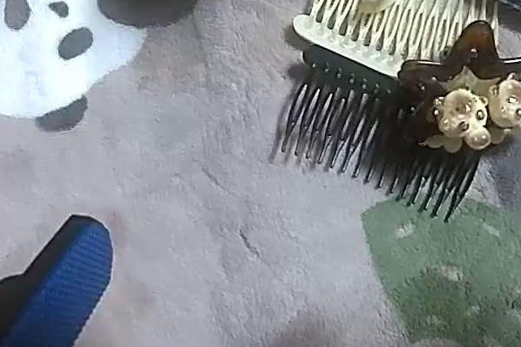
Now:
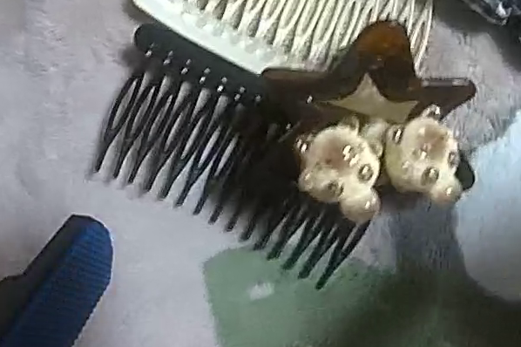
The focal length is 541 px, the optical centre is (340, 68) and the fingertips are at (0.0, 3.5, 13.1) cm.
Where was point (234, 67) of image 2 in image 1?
[372, 71]
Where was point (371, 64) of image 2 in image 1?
[467, 56]
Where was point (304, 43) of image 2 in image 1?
[415, 51]
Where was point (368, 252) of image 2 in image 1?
[477, 192]
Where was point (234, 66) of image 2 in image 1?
[372, 70]
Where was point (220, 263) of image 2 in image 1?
[373, 214]
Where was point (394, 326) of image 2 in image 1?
[503, 244]
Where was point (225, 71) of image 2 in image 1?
[366, 74]
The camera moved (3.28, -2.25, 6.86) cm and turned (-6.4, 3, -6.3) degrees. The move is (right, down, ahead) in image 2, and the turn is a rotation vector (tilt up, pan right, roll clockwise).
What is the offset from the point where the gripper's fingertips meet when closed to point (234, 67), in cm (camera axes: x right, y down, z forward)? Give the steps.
In image 1: (372, 71)
Lens distortion: small
Corrected for the turn = (372, 71) rotated by (6.4, -3, 6.3) degrees = (347, 12)
Disparity in x = 347 - 234 = 113 px
Pixels from centre = 347 - 340 = 7 px
Depth = (focal length * move right - pixels from centre * move ahead) / disparity = (541 * 3.28 - 7 * 6.86) / 113 = (1774.48 - 48.02) / 113 = 1726.46 / 113 = 15.3 cm
Right of the camera = (x - centre x) * depth / focal length = (234 - 340) * 15.3 / 541 = -3.0 cm
Down from the camera = (y - centre y) * depth / focal length = (67 - 68) * 15.3 / 541 = 0.0 cm
Offset = (right, down, depth) - fingertips = (-3.0, 0.0, 15.3) - (0.0, 3.5, 13.1) = (-3.0, -3.5, 2.2) cm
Between the fingers? no
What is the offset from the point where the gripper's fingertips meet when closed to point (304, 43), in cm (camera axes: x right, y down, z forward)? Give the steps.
In image 1: (415, 51)
Lens distortion: small
Corrected for the turn = (415, 51) rotated by (6.4, -3, 6.3) degrees = (392, -3)
Disparity in x = 392 - 304 = 88 px
Pixels from centre = 392 - 340 = 52 px
Depth = (focal length * move right - pixels from centre * move ahead) / disparity = (541 * 3.28 - 52 * 6.86) / 88 = (1774.48 - 356.72) / 88 = 1417.76 / 88 = 16.1 cm
Right of the camera = (x - centre x) * depth / focal length = (304 - 340) * 16.1 / 541 = -1.1 cm
Down from the camera = (y - centre y) * depth / focal length = (43 - 68) * 16.1 / 541 = -0.7 cm
Offset = (right, down, depth) - fingertips = (-1.1, -0.7, 16.1) - (0.0, 3.5, 13.1) = (-1.1, -4.2, 3.0) cm
Between the fingers? no
